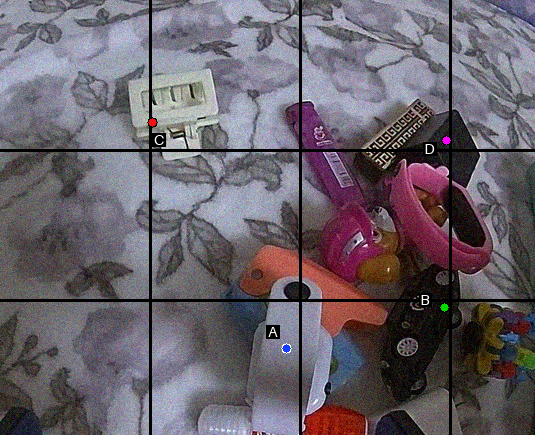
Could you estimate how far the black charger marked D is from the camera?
It's roughly 8.8 inches from the lens.
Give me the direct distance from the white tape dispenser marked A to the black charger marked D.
I get 6.6 inches.
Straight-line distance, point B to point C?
roughly 7.3 inches
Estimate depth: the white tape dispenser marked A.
Looks like 5.1 inches.
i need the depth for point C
I'd estimate 8.7 inches.
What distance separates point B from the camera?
Approximately 7.3 inches.
